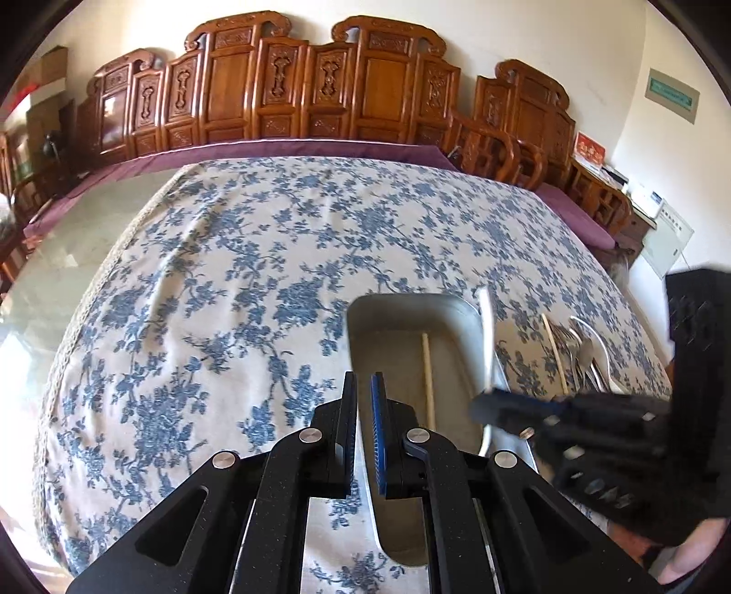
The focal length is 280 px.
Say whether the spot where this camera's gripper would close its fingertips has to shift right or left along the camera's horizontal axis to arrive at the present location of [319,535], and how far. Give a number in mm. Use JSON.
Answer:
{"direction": "left", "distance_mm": 33}

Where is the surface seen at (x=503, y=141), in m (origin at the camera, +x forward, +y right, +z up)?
(0.708, 0.449, 0.547)

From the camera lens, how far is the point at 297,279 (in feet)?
1.03

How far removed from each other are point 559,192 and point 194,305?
165.0 cm

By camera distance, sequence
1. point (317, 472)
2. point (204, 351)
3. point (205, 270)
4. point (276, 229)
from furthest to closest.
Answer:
point (276, 229) > point (205, 270) > point (204, 351) > point (317, 472)

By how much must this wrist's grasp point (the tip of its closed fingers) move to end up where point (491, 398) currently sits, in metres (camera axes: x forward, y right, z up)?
(0.007, 0.070, -0.013)

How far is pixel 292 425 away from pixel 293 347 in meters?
0.08

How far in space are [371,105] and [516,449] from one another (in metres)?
1.31

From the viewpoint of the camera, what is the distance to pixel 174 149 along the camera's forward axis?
3.138ft

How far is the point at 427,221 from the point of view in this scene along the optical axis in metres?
0.44

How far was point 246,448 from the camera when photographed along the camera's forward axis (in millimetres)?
188

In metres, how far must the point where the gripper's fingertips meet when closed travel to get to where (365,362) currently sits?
0.12

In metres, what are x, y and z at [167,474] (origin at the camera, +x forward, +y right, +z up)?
(0.154, -0.158, -0.131)

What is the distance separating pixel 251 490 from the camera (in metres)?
0.07

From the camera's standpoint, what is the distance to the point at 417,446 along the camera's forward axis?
74 mm

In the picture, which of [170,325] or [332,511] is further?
[170,325]

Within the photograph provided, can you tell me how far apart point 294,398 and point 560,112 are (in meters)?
1.84

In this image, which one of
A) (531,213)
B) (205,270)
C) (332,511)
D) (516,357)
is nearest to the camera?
(332,511)

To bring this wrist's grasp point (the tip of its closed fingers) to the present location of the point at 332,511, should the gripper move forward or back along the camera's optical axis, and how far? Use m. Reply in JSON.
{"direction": "forward", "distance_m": 0.036}

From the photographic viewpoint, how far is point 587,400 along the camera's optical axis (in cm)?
12.1

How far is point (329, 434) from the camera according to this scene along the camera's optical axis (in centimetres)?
8.4

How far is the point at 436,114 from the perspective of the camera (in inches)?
41.28

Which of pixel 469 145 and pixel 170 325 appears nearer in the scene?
pixel 170 325

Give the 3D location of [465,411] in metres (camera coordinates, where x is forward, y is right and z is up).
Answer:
(0.233, 0.092, -0.092)

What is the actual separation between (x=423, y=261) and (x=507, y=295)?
0.415 ft

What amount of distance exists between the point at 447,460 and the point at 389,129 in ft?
4.37

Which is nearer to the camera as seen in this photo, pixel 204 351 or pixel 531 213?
pixel 204 351
